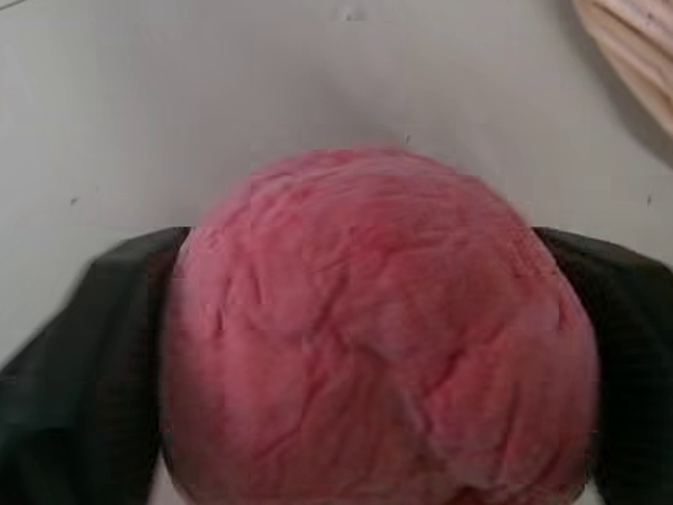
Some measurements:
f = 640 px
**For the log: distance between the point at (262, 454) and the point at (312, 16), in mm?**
It's about 116 mm.

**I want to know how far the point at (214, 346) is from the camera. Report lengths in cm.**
Its depth is about 6.9 cm.

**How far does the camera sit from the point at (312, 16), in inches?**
Close to 6.0 in.

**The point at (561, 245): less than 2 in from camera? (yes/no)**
no

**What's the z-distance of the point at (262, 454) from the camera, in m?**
About 0.065 m.

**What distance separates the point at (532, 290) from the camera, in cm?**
Approximately 7.1 cm.

